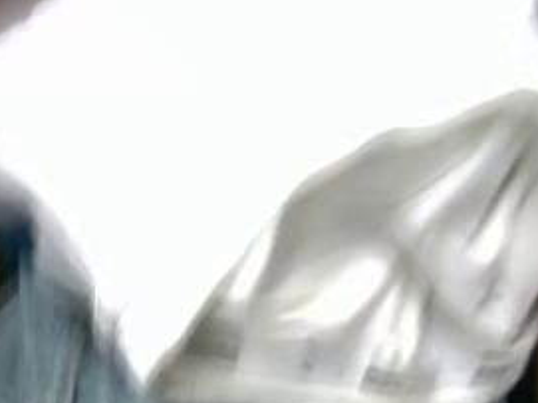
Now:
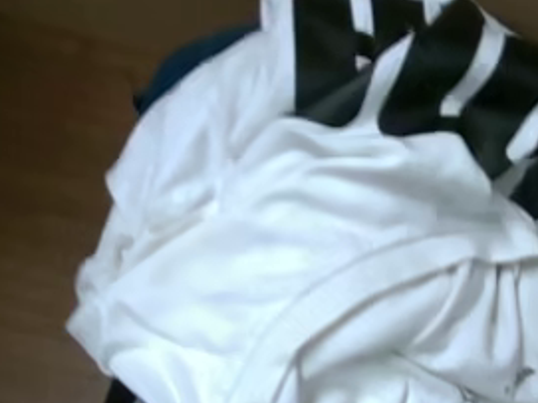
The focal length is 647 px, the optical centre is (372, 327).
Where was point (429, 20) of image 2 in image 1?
out of view
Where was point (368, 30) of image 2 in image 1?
out of view
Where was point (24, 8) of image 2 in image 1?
out of view
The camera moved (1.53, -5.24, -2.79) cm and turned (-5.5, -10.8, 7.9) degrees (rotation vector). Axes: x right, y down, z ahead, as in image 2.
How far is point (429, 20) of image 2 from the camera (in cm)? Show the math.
In image 1: out of view, so can't triangulate
Depth ≈ 22.8 cm
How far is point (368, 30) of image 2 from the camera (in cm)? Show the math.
In image 1: out of view, so can't triangulate
Depth ≈ 22.8 cm
